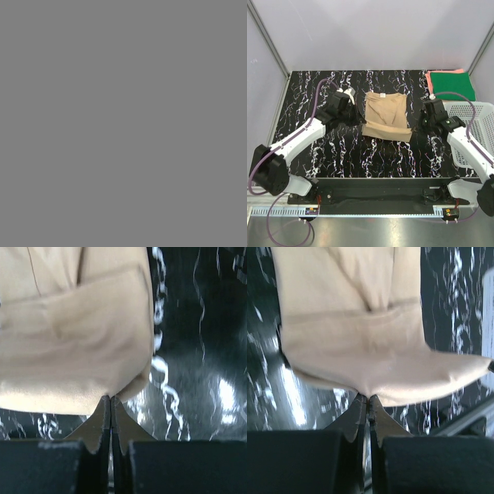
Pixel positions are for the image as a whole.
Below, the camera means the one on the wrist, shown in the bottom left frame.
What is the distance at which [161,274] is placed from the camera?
0.241 metres

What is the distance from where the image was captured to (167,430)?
29.3cm

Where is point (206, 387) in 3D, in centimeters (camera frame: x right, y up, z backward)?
(9.4, -1.9, -25.8)

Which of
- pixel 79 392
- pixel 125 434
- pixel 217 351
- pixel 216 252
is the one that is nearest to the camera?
pixel 125 434

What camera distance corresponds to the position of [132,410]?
0.997ft

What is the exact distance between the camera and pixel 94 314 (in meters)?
0.268

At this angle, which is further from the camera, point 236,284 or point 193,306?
point 193,306

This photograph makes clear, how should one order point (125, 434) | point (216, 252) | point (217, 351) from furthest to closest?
point (217, 351)
point (216, 252)
point (125, 434)

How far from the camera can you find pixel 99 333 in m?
0.267

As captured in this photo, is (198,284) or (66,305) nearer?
(198,284)

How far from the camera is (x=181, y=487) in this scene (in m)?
0.030

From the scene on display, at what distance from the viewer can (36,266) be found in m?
0.284

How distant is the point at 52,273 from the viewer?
0.276 metres

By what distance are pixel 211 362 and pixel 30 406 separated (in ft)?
0.619

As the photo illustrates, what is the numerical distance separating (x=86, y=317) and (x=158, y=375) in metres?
0.113

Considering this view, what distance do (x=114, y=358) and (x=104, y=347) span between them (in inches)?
1.10

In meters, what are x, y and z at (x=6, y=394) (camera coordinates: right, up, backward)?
(-0.102, -0.021, -0.189)

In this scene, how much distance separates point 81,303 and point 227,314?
0.532ft

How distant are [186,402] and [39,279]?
245mm

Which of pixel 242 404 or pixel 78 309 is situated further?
pixel 78 309

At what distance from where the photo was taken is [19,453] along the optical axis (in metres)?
0.032

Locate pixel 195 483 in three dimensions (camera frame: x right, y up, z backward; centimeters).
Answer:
(1.0, -1.6, -3.1)

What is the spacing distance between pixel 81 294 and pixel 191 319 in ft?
0.425
